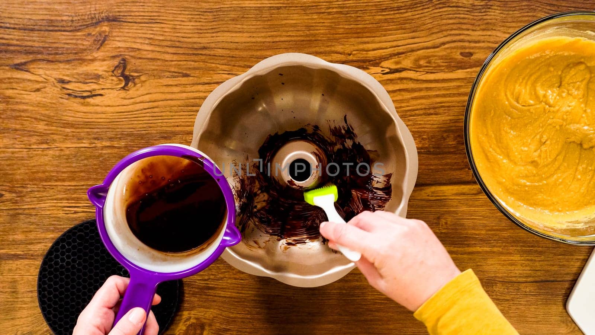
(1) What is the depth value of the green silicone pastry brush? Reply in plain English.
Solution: The scene depth at the green silicone pastry brush is 43.0 cm.
